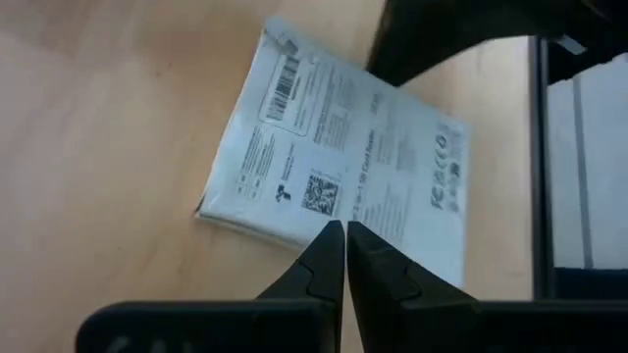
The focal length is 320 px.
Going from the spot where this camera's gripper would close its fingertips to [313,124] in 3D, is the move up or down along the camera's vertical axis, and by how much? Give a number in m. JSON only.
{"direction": "up", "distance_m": 0.042}

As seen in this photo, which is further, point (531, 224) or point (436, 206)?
point (531, 224)

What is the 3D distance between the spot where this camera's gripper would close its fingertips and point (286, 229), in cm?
2.5

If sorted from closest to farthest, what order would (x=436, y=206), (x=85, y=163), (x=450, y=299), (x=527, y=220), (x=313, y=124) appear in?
(x=450, y=299) → (x=85, y=163) → (x=313, y=124) → (x=436, y=206) → (x=527, y=220)

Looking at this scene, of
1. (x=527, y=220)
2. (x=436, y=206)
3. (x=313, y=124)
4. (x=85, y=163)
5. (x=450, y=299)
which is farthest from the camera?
(x=527, y=220)

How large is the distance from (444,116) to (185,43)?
0.418 feet

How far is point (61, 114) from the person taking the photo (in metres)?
0.105

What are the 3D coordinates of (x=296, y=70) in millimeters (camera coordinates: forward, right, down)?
(139, -9, -48)

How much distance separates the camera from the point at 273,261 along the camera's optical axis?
0.123m

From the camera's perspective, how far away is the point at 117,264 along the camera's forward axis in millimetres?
102

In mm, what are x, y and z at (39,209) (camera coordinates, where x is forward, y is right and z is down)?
(97, -86, 9)

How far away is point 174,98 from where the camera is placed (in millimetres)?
120

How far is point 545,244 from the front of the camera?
189 millimetres

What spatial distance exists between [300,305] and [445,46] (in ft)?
0.428

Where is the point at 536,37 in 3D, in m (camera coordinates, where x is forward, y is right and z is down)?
(0.236, 0.165, -0.107)

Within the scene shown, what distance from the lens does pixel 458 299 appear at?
0.186ft

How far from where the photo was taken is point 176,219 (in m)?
0.112

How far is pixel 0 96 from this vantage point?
0.325 feet

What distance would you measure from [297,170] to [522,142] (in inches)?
6.31

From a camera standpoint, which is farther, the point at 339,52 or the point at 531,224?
the point at 531,224

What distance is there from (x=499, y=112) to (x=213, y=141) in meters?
0.175

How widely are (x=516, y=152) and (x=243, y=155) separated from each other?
171mm

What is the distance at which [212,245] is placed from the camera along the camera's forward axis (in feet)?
0.377

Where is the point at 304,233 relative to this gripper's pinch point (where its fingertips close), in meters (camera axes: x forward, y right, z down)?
(0.014, -0.015, 0.002)

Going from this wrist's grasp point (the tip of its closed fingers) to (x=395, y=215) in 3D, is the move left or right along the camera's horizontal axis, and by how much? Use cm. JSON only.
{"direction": "right", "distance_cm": 2.5}

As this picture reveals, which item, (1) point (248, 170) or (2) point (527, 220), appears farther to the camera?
(2) point (527, 220)

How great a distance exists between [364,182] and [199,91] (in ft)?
0.250
